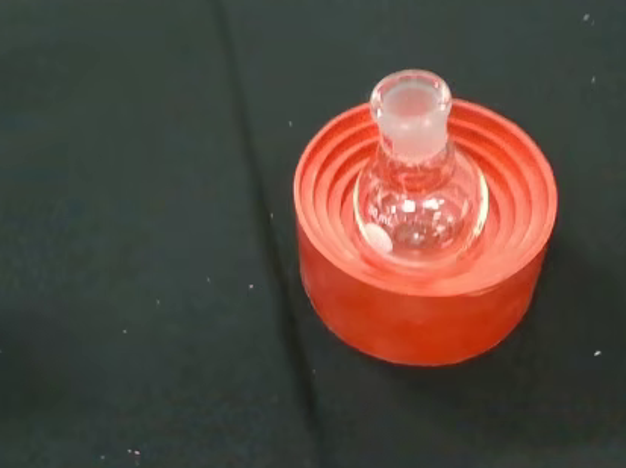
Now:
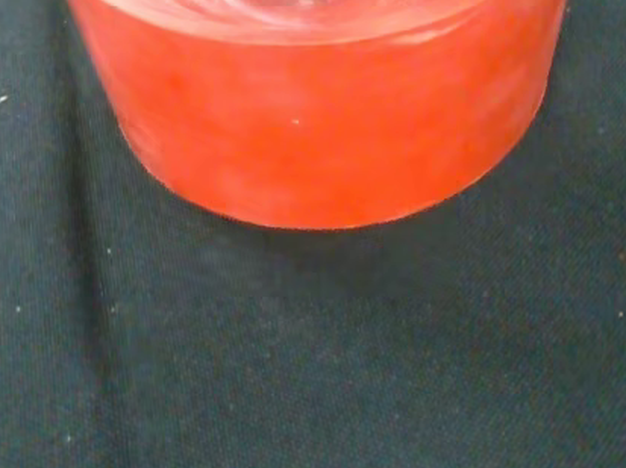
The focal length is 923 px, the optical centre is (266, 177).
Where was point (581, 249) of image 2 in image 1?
[546, 381]
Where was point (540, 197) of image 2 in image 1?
[527, 353]
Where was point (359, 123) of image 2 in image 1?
[446, 324]
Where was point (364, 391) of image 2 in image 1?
[444, 447]
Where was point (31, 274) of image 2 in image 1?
[276, 381]
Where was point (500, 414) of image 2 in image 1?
[507, 459]
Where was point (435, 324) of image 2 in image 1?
[476, 416]
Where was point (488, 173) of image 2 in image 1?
[502, 339]
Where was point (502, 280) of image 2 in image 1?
[508, 395]
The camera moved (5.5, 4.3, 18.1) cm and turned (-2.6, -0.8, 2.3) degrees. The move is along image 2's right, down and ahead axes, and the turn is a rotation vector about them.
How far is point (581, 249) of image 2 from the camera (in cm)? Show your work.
Match in image 1: (546, 381)
Lens distortion: small
Corrected for the turn = (546, 381) rotated by (2.6, 0.8, -2.3) degrees = (565, 327)
Parallax in y = 327 − 249 = 78 px
Pixels from centre = 327 − 177 = 150 px
Depth = (focal length × move down − pixels from centre × move ahead) / parallax = (923 × 4.3 − 150 × 18.1) / 78 = (3968.9 − 2715) / 78 = 1253.9 / 78 = 16.1 cm
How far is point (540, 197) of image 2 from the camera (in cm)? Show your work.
Match in image 1: (527, 353)
Lens distortion: small
Corrected for the turn = (527, 353) rotated by (2.6, 0.8, -2.3) degrees = (545, 300)
Parallax in y = 300 − 197 = 103 px
Pixels from centre = 300 − 177 = 123 px
Depth = (focal length × move down − pixels from centre × move ahead) / parallax = (923 × 4.3 − 123 × 18.1) / 103 = (3968.9 − 2226.3) / 103 = 1742.6 / 103 = 16.9 cm
